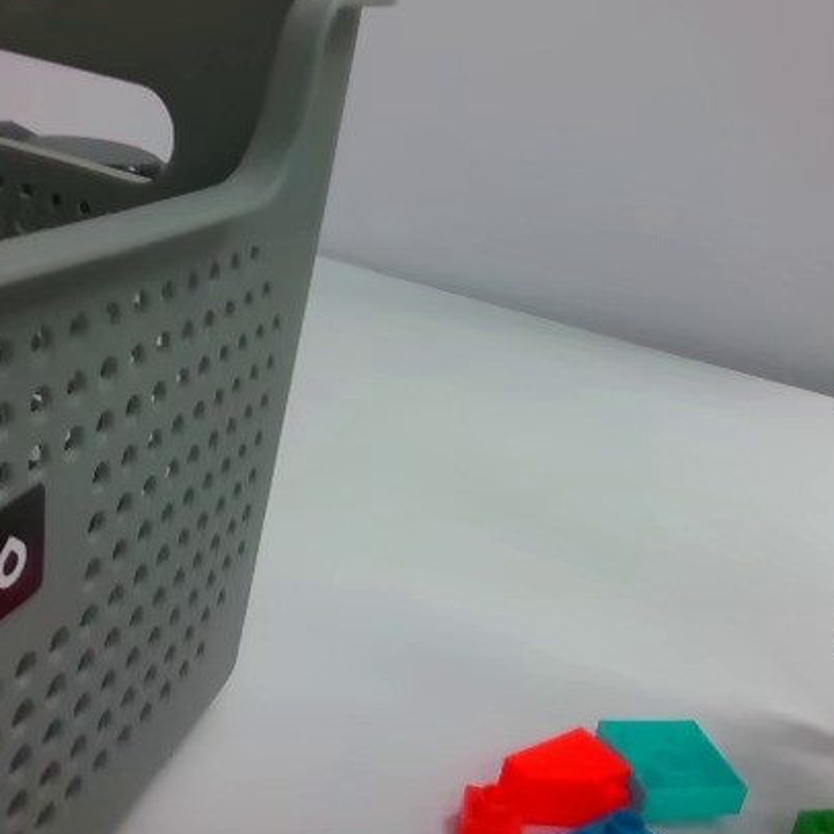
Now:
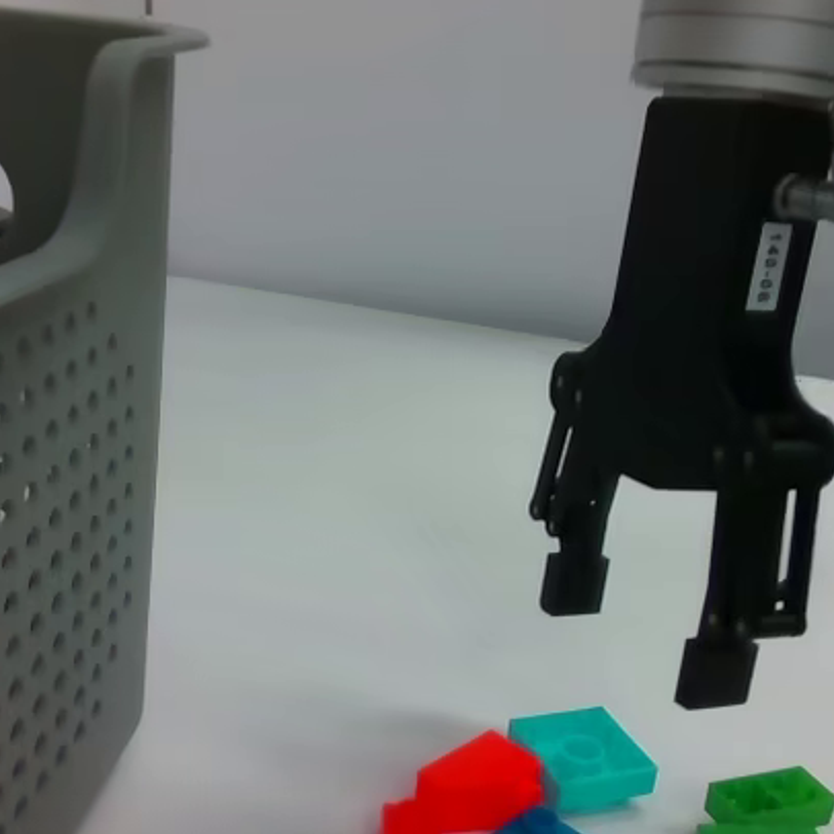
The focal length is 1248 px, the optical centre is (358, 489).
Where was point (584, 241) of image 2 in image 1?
[705, 257]
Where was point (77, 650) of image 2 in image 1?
[192, 589]
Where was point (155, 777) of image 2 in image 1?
[241, 728]
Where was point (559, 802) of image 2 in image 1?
[644, 809]
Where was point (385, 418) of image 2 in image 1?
[487, 409]
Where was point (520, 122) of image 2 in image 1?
[656, 130]
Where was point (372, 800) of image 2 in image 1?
[455, 780]
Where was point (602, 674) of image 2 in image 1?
[692, 689]
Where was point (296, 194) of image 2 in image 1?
[420, 177]
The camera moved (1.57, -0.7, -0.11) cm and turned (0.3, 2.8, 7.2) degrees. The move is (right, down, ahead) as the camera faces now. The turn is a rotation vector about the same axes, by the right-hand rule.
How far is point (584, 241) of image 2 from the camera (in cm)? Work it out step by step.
Same point in image 1: (705, 257)
Lens distortion: small
Corrected for the turn = (705, 257) rotated by (-0.3, -2.8, -7.2) degrees = (609, 229)
Disparity in x = 609 − 584 = 25 px
Pixels from centre = 609 − 358 = 251 px
Depth = (focal length × move right − pixels from centre × move ahead) ÷ disparity = (1248 × 1.57 − 251 × (-0.11)) ÷ 25 = (1959.36 − (-27.61)) ÷ 25 = 1986.97 ÷ 25 = 79.5 cm
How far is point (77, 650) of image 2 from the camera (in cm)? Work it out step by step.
Same point in image 1: (192, 589)
Lens distortion: small
Corrected for the turn = (192, 589) rotated by (-0.3, -2.8, -7.2) degrees = (144, 620)
Disparity in x = 144 − 77 = 67 px
Pixels from centre = 144 − 358 = -214 px
Depth = (focal length × move right − pixels from centre × move ahead) ÷ disparity = (1248 × 1.57 − (-214) × (-0.11)) ÷ 67 = (1959.36 − 23.54) ÷ 67 = 1935.82 ÷ 67 = 28.9 cm
